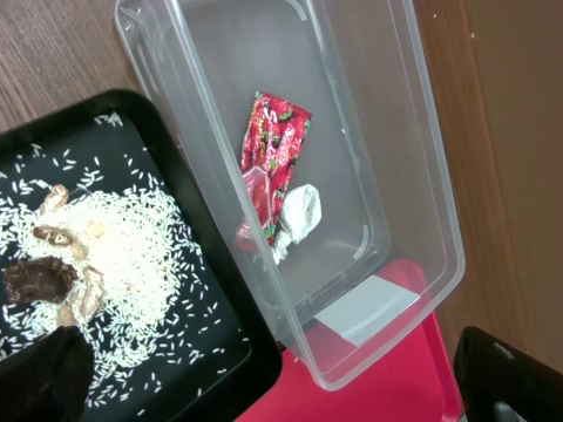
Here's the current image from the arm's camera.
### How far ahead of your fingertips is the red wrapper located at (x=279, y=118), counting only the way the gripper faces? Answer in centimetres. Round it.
26 cm

